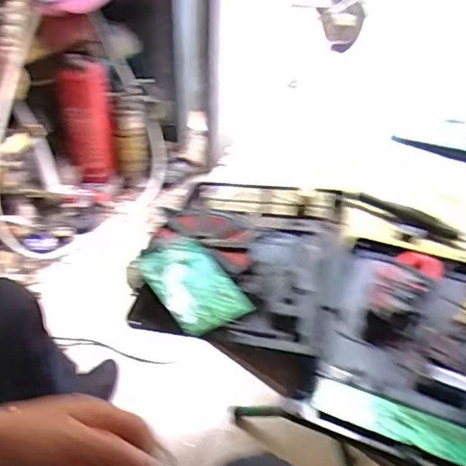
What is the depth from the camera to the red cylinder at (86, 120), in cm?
156.3
